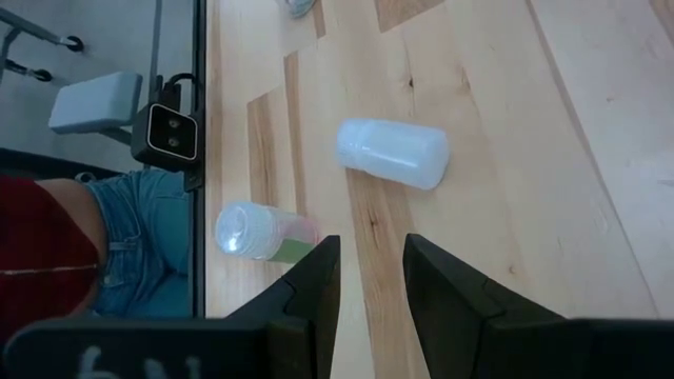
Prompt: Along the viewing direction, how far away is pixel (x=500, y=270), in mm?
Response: 172 mm, roughly.

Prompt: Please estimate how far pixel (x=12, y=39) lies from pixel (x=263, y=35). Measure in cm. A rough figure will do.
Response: Best guess: 443 cm.

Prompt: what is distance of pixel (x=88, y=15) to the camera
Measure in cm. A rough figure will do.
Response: It's 289 cm away.

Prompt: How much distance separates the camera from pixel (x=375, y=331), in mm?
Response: Roughly 197 mm from the viewpoint.

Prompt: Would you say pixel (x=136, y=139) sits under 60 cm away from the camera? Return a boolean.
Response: True

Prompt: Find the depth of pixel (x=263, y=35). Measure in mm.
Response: Depth: 313 mm.

